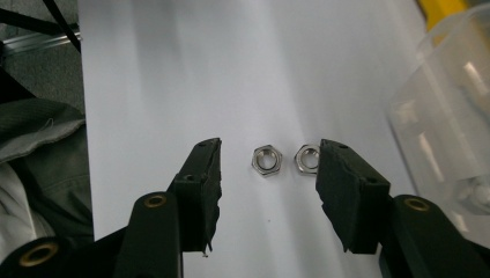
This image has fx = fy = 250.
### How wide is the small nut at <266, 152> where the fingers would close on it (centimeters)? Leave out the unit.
2.3

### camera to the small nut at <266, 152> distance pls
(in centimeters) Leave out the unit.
19.2

